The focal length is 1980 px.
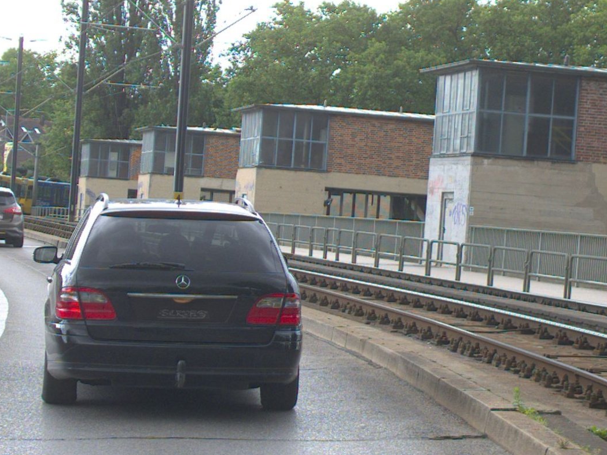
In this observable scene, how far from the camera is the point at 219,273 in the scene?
12.5 metres

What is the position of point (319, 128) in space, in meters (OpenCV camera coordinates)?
(0.62, -3.93, 79.21)

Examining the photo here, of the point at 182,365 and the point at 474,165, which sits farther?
the point at 474,165

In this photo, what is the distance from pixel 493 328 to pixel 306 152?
56779 mm

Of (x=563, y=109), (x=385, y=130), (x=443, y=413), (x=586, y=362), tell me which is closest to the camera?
(x=443, y=413)

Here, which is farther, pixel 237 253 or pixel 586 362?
pixel 586 362

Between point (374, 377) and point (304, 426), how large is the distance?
11.4ft

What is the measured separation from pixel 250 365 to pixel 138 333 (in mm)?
739

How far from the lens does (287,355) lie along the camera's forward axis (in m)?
12.6

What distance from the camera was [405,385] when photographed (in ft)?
51.0

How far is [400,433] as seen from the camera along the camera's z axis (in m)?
12.7

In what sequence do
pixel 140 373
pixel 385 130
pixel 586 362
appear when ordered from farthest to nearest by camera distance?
pixel 385 130
pixel 586 362
pixel 140 373

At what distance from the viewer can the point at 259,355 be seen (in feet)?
41.1

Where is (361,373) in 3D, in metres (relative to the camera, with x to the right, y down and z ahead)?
(0.49, 1.21, 16.60)

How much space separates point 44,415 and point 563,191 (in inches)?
1599

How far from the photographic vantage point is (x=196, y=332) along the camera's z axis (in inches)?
494

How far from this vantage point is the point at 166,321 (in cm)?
1256

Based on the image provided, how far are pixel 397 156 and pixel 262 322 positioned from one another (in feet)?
222

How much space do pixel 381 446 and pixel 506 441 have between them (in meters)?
0.86

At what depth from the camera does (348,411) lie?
1400cm

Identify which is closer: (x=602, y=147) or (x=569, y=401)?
(x=569, y=401)

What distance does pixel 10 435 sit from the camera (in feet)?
40.2

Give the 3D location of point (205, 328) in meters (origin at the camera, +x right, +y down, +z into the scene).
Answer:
(-0.62, 0.63, 12.53)
